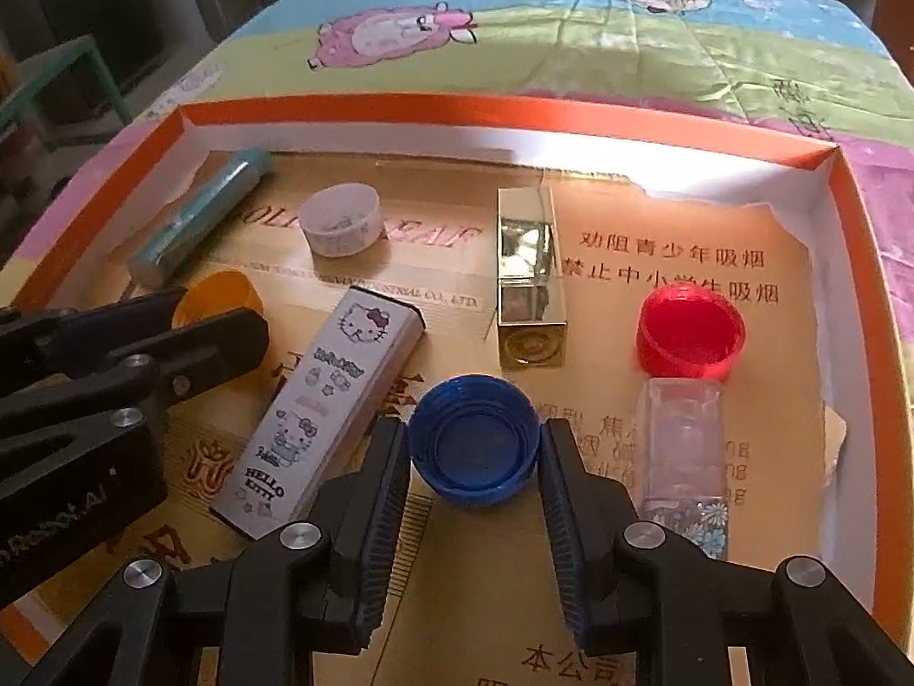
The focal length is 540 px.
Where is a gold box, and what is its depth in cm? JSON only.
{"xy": [532, 325], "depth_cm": 13.5}
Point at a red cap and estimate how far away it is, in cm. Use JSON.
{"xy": [691, 333], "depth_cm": 14.3}
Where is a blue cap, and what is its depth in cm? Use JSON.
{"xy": [475, 430], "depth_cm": 12.2}
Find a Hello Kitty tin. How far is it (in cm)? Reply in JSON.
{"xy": [325, 404], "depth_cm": 13.4}
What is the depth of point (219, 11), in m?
1.669
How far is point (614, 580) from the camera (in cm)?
7.0
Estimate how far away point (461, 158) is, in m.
0.212
